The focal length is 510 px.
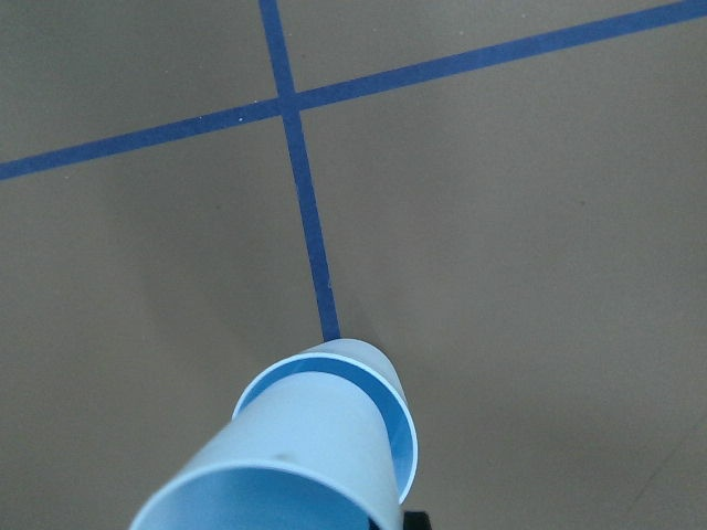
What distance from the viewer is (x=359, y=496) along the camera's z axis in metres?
0.119

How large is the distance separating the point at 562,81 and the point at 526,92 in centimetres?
1.9

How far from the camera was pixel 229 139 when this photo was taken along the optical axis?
29.0 cm

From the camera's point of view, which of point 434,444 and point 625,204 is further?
point 434,444

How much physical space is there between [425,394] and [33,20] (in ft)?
1.044

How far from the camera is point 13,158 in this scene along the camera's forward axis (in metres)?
0.309

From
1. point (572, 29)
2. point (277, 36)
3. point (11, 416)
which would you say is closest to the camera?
point (572, 29)

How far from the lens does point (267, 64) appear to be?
285 mm

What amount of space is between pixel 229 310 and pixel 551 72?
21.9cm

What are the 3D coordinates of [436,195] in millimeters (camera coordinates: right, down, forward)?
(45, -36, 276)

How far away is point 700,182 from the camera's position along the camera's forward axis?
0.258m

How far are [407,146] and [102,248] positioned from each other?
0.190 m

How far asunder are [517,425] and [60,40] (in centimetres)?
34.4

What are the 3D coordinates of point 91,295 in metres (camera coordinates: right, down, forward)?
(-0.158, 0.019, 0.307)

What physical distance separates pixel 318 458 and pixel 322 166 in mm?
189

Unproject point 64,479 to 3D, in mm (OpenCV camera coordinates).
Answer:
(-180, 135, 317)

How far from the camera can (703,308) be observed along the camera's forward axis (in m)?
0.261

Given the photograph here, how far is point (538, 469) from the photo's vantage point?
27.7 cm

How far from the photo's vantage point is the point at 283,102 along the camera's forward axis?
0.285 metres

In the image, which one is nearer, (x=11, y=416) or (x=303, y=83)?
(x=303, y=83)

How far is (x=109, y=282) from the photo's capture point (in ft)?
1.001

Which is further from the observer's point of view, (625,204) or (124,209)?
(124,209)

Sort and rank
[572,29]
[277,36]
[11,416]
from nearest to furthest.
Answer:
[572,29]
[277,36]
[11,416]
